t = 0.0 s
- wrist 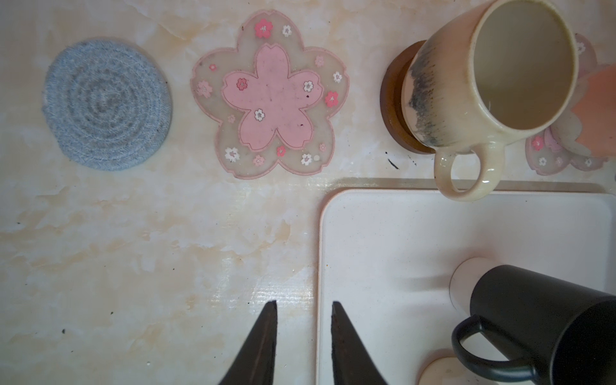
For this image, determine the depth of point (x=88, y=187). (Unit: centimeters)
The depth of point (x=88, y=187) is 20.2 cm.
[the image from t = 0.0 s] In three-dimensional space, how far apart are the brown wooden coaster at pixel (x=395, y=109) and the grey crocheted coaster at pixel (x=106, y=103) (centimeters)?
As the crow flies, the brown wooden coaster at pixel (x=395, y=109) to the grey crocheted coaster at pixel (x=106, y=103) is 27.3 cm.
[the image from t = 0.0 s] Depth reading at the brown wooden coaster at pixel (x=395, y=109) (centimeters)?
The depth at the brown wooden coaster at pixel (x=395, y=109) is 22.1 cm.
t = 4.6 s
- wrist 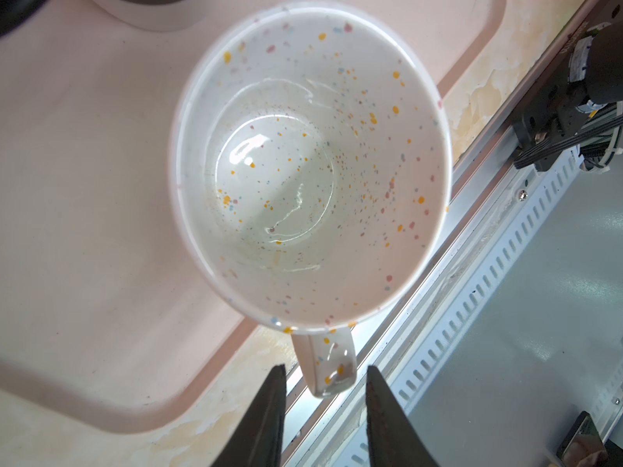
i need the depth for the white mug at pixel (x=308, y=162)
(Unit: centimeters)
Measured from the camera, the white mug at pixel (x=308, y=162) is 14.7 cm away.
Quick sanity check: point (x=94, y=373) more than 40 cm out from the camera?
No
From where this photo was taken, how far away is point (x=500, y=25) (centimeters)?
Along the camera's viewing axis, point (x=500, y=25) is 18.7 cm out.
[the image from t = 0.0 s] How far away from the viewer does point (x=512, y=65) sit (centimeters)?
The estimated depth of point (x=512, y=65) from the camera is 17.0 cm.
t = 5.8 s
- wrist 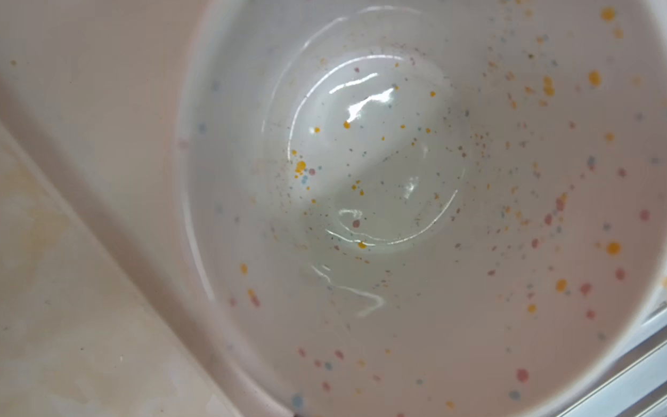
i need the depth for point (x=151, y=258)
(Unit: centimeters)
From the viewpoint of this photo, point (x=151, y=258) is 15.6 cm away.
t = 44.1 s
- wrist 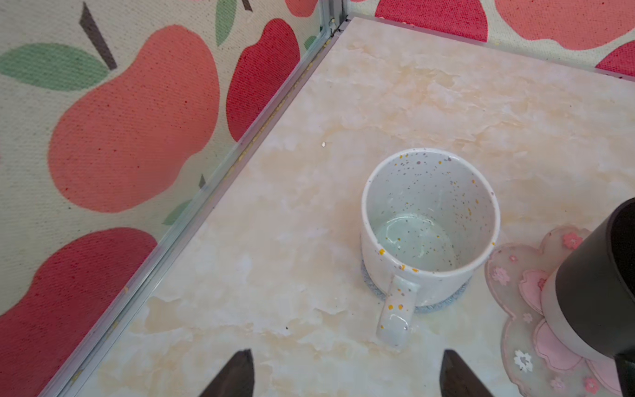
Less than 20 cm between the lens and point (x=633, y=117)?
No
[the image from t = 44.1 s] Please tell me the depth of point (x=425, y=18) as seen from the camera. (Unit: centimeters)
Point (x=425, y=18) appears at a camera distance of 47.2 cm.
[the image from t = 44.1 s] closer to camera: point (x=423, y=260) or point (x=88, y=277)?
Of point (x=423, y=260) and point (x=88, y=277), the one in front from the camera's view is point (x=423, y=260).
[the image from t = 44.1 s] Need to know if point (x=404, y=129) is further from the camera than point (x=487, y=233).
Yes
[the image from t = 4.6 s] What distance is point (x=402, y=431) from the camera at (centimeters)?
Looking through the camera, point (x=402, y=431) is about 6.3 cm away.
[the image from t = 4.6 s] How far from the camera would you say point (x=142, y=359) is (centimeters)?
As far as I can tell, point (x=142, y=359) is 15.8 cm from the camera.
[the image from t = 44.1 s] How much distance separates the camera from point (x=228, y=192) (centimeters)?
The estimated depth of point (x=228, y=192) from the camera is 34.8 cm.
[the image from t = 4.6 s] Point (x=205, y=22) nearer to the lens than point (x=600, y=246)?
Yes
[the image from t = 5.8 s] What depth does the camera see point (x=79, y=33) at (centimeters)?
The distance from the camera to point (x=79, y=33) is 13.8 cm.
